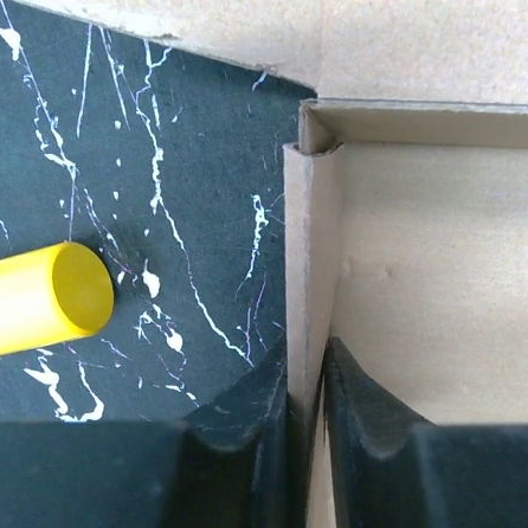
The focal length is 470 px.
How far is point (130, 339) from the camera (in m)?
0.17
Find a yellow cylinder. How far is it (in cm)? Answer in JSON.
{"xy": [30, 302], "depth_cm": 13.2}
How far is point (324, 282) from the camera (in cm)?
11.5
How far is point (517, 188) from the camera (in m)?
0.13
